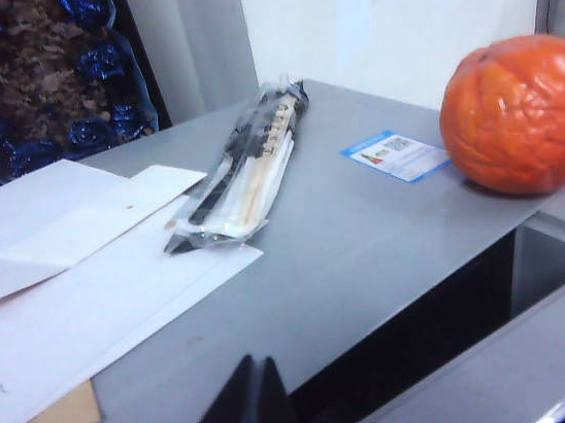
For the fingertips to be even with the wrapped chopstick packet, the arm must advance 185 mm.
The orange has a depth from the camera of 198 mm.
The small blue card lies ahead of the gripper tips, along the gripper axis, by 200 mm.
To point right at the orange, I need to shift 102 mm right and 6 mm up.
